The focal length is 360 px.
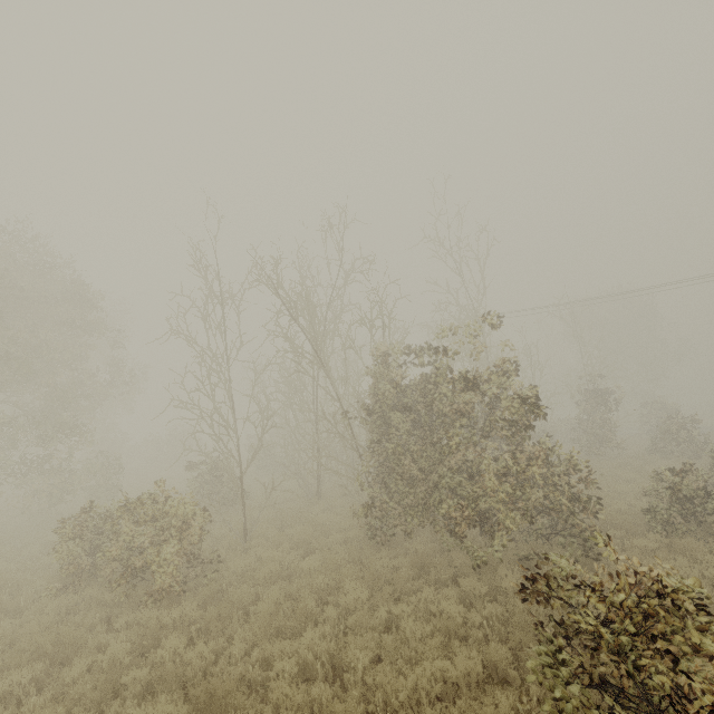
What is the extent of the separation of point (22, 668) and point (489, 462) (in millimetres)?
9669

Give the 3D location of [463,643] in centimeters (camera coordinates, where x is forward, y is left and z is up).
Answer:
(634, -189, -508)

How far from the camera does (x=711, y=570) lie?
7.62 metres

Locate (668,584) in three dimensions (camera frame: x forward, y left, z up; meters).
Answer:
(3.91, -3.42, -2.49)

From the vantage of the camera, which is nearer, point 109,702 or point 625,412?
point 109,702

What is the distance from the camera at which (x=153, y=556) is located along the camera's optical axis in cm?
823

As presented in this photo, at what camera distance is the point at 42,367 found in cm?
1627

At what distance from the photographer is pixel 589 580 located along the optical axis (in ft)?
28.1

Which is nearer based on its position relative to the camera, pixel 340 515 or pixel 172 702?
pixel 172 702

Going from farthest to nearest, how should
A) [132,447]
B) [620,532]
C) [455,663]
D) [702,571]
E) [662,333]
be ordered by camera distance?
[662,333] → [132,447] → [620,532] → [702,571] → [455,663]

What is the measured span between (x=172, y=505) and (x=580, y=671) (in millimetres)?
9120

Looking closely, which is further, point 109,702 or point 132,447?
point 132,447

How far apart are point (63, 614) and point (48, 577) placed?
3138 mm

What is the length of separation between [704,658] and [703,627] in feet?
0.96

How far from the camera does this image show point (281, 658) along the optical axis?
20.7 ft

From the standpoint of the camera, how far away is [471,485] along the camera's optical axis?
9391 mm

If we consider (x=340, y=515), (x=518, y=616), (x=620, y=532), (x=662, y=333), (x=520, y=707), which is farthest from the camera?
(x=662, y=333)

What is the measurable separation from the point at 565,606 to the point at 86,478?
20841 mm

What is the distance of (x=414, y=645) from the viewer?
6.40 meters

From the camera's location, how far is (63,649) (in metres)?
7.01

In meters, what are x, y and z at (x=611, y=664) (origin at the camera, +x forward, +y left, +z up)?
(3.63, -2.60, -3.13)
